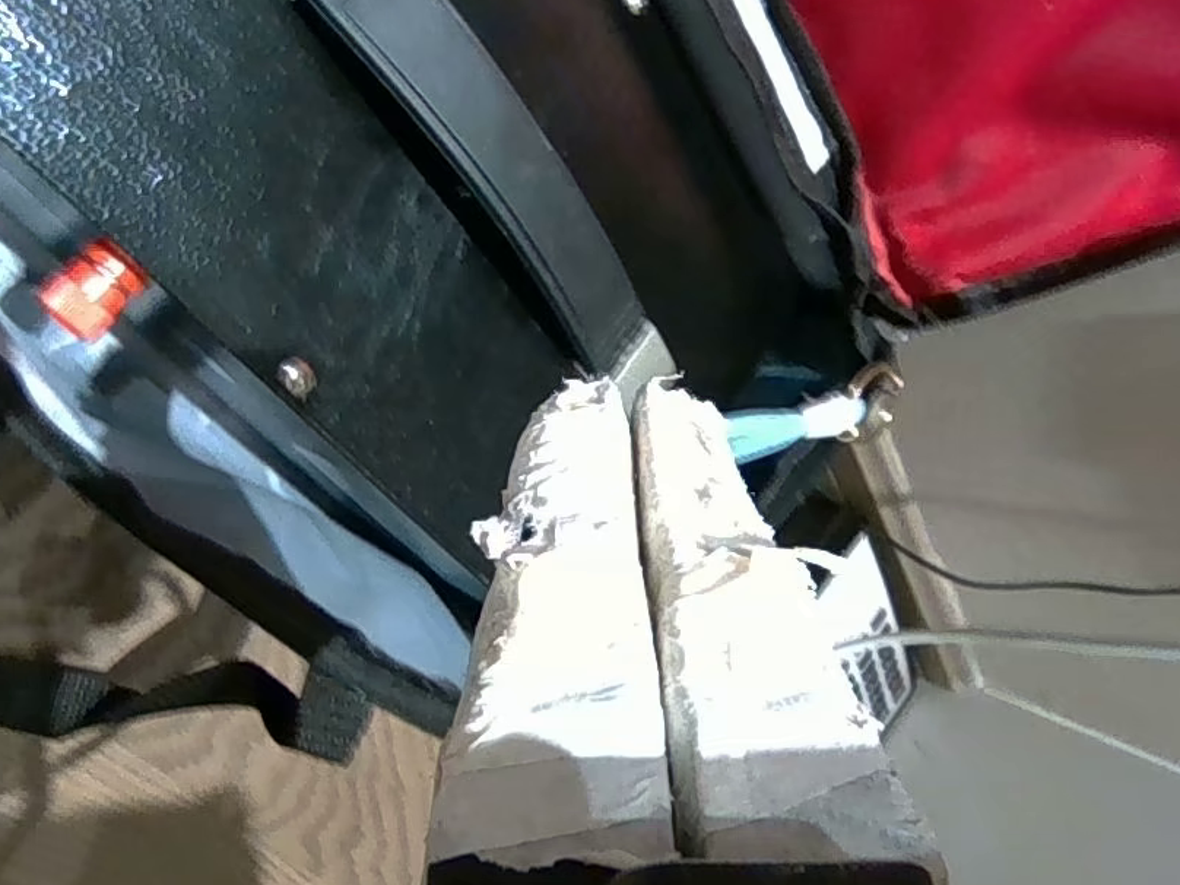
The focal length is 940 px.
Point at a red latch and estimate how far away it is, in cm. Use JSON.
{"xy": [97, 286], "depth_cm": 22.9}
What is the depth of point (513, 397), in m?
0.301
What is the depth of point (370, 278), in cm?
26.1
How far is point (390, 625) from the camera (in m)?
0.283
